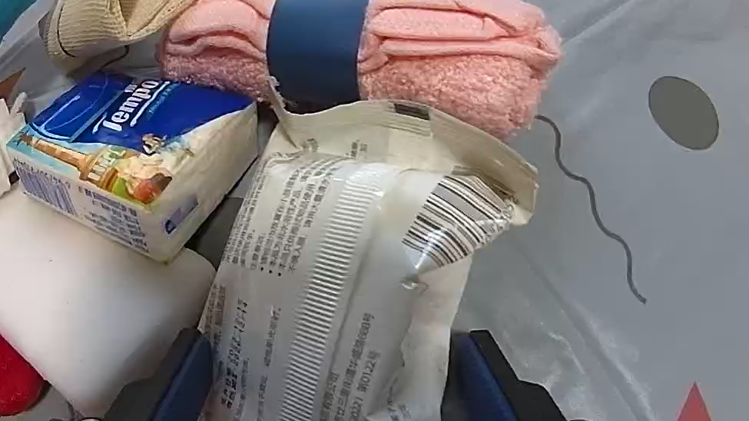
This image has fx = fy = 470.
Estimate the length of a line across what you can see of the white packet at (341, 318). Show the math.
Actual span ~ 5.9 cm
Edges: (214, 282), (448, 349)
Span in pixels = sqrt((448 - 214)**2 + (349 - 282)**2) = 243 px
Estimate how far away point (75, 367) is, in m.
0.107
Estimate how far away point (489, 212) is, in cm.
11.0
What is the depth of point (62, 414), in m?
0.138
